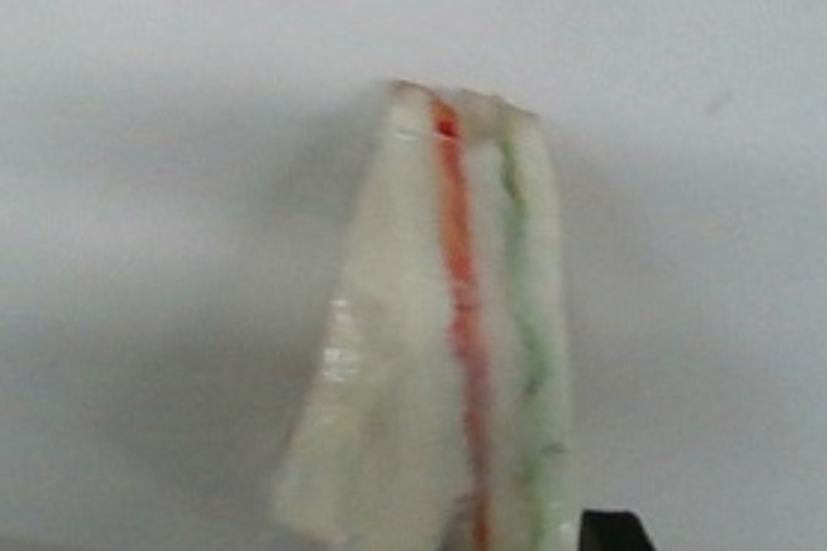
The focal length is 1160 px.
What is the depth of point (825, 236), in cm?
37.0
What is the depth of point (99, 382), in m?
0.362
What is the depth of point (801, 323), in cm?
37.6
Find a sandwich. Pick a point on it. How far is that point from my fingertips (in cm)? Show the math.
Where the fingertips would meet: at (246, 525), depth ≈ 16.3 cm
Sandwich: at (444, 364), depth ≈ 34.9 cm
Ahead = object depth - fingertip depth = 34.9 - 16.3 = 18.6 cm
Right of the fingertips ≈ 4.6 cm
Down from the fingertips ≈ 1.1 cm
Total distance = sqrt(ahead^2 + right^2 + down^2) = sqrt(18.6^2 + 4.6^2 + 1.1^2) = 19.2 cm
